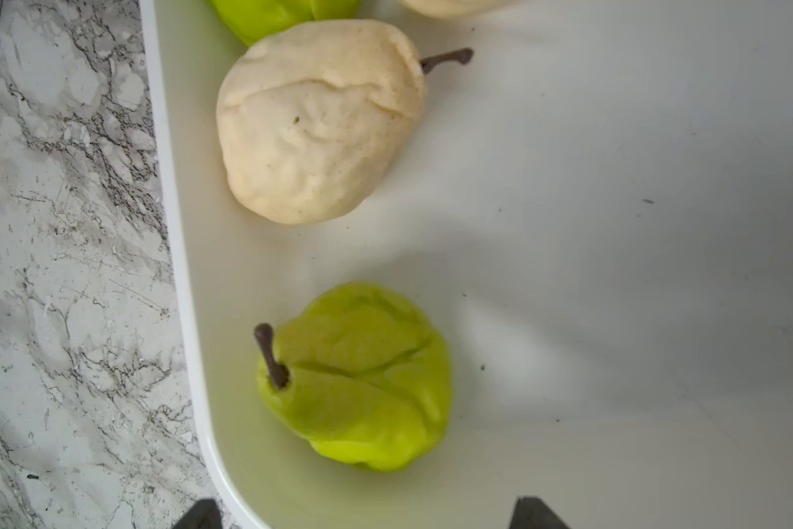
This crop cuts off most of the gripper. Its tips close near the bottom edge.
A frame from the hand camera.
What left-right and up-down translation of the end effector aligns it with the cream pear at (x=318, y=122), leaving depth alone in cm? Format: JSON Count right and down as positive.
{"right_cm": -1.4, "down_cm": -7.8}
